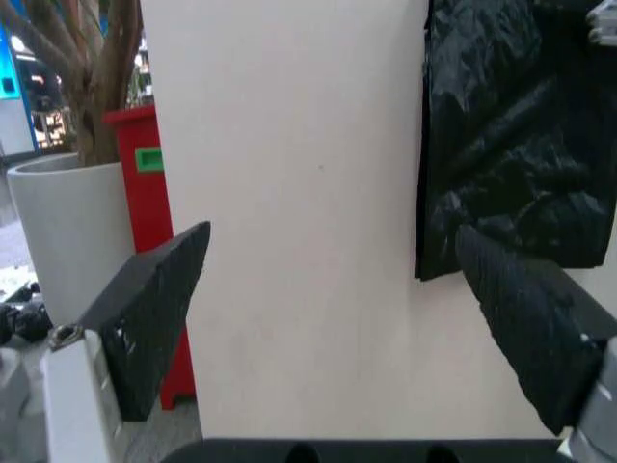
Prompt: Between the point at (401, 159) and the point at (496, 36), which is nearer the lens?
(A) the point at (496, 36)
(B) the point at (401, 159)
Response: A

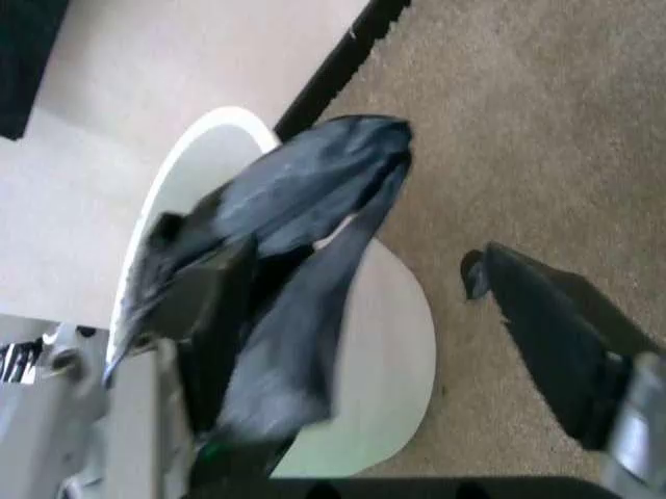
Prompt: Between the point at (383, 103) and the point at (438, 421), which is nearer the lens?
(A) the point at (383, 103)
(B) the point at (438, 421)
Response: B

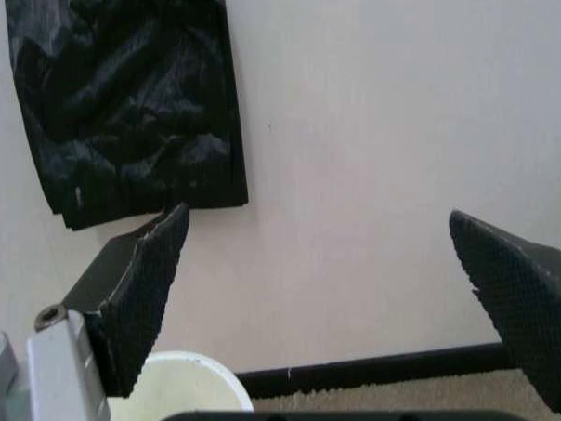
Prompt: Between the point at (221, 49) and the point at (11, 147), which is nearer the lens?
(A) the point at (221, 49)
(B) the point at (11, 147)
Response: A

